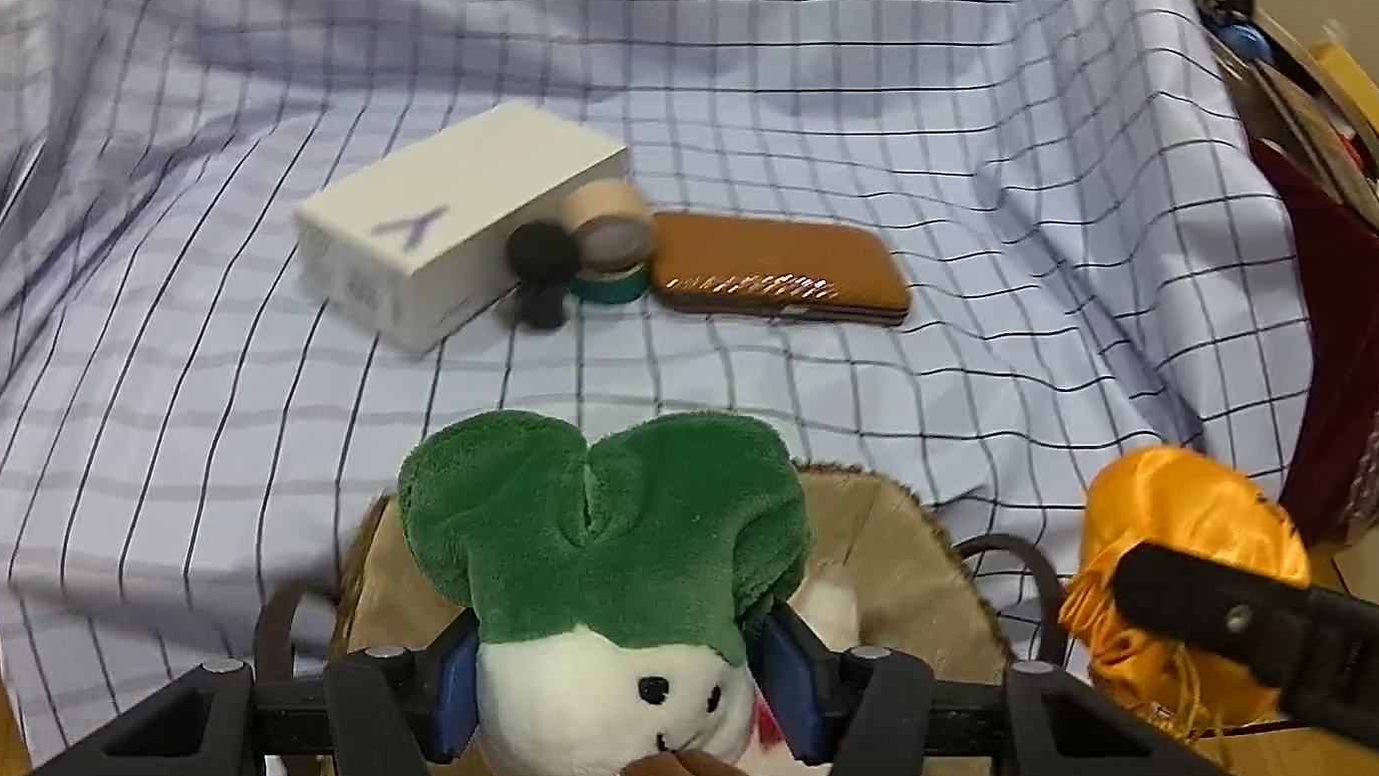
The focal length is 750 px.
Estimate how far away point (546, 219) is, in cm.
35.2
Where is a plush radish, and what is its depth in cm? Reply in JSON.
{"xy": [605, 592], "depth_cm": 11.5}
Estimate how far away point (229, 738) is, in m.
0.073
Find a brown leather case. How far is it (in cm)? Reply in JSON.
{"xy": [786, 273], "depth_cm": 39.9}
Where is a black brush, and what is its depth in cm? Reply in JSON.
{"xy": [540, 263], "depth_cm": 34.6}
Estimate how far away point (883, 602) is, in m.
0.309
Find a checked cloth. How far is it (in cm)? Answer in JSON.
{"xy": [726, 44], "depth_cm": 53.5}
